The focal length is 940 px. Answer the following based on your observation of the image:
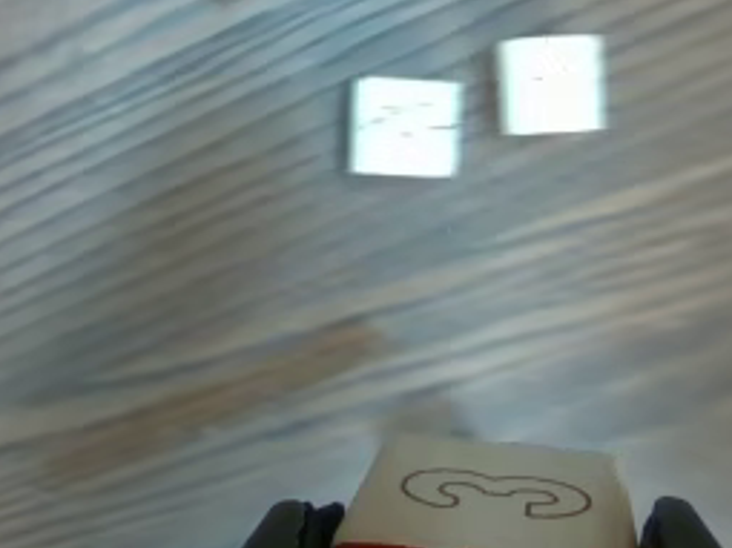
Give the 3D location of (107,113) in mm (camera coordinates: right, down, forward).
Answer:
(-83, -53, 310)

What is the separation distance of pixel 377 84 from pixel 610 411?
0.500 feet

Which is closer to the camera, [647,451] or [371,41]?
[371,41]

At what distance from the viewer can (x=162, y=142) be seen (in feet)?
1.026

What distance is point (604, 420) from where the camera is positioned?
345mm

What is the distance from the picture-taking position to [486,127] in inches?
12.73

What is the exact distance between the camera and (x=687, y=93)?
1.079 feet

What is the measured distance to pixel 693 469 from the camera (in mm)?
353

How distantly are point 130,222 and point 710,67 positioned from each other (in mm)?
212

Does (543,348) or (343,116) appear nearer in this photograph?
(343,116)

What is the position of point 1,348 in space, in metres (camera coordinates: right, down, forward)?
(-0.118, 0.024, 0.318)

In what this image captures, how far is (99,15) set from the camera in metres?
0.305

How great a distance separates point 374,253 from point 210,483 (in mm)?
97

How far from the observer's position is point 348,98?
31.7 centimetres

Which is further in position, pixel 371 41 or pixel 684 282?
pixel 684 282

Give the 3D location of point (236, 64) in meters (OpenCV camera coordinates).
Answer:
(-0.042, -0.070, 0.312)

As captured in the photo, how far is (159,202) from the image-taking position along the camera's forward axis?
31.6cm

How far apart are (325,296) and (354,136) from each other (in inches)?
2.22

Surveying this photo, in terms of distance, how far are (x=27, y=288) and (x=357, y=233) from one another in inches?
4.29

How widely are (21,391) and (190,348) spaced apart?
0.056 meters

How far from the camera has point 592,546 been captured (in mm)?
80
